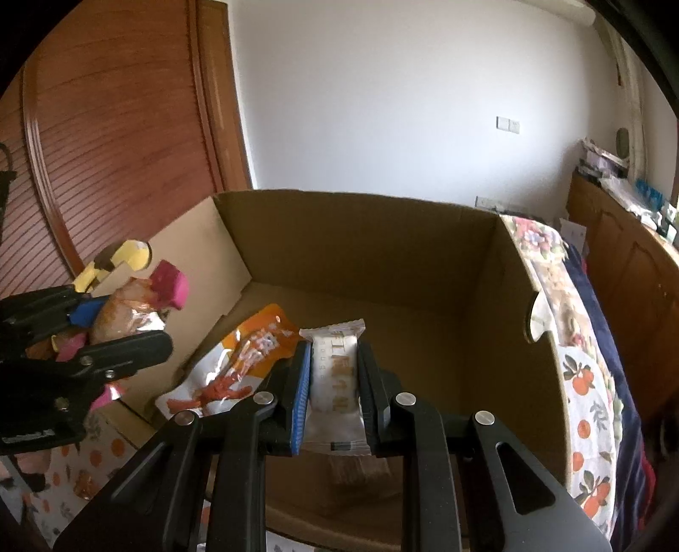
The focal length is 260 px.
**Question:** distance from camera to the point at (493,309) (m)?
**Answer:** about 0.171 m

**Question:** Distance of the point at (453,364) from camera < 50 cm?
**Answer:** yes

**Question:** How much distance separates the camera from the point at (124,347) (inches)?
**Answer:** about 3.6 in

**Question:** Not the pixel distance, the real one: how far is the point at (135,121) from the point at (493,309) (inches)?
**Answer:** about 38.7 in

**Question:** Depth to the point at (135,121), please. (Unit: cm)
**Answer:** about 52.9 cm

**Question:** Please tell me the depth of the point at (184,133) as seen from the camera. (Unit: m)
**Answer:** about 0.747 m

